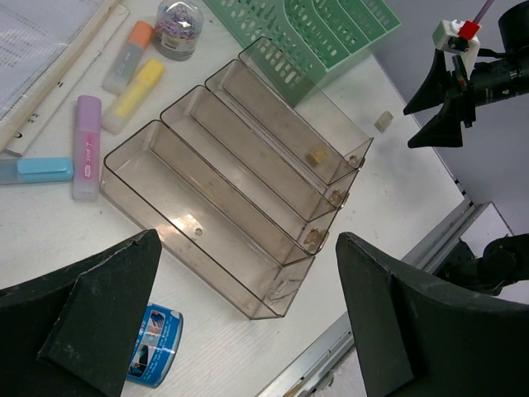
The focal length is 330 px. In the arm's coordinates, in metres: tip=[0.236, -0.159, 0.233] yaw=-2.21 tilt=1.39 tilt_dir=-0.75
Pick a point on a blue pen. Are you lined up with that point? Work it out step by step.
Blue pen: pixel (54, 169)
Going straight down, the gripper lands at: (147, 307)
Error right in the picture ≈ -0.110 m
Error up in the picture ≈ 0.116 m
Picture right, in the arm's axes = (cos(yaw), sin(yaw)) = (cos(-2.21), sin(-2.21)) = (-0.597, -0.803)
Picture up, in the arm's axes = (-sin(yaw), cos(yaw)) = (0.803, -0.597)
Move = error right × picture right + error up × picture up = -0.110 × (-0.597, -0.803) + 0.116 × (0.803, -0.597) = (0.159, 0.019) m
Goal = tip + move = (0.236, -0.159) + (0.159, 0.019) = (0.395, -0.140) m
Length of the move = √(0.159² + 0.019²) = 0.160 m
Lined up (within 0.02 m)? 0.160 ≥ 0.02, so no
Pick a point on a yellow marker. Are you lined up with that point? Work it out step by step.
Yellow marker: pixel (120, 112)
Going straight down, the gripper lands at: (147, 307)
Error right in the picture ≈ -0.067 m
Error up in the picture ≈ 0.208 m
Picture right, in the arm's axes = (cos(yaw), sin(yaw)) = (cos(-2.21), sin(-2.21)) = (-0.597, -0.803)
Picture up, in the arm's axes = (-sin(yaw), cos(yaw)) = (0.803, -0.597)
Move = error right × picture right + error up × picture up = -0.067 × (-0.597, -0.803) + 0.208 × (0.803, -0.597) = (0.207, -0.070) m
Goal = tip + move = (0.236, -0.159) + (0.207, -0.070) = (0.443, -0.229) m
Length of the move = √(0.207² + (-0.070)²) = 0.219 m
Lined up (within 0.02 m)? 0.219 ≥ 0.02, so no
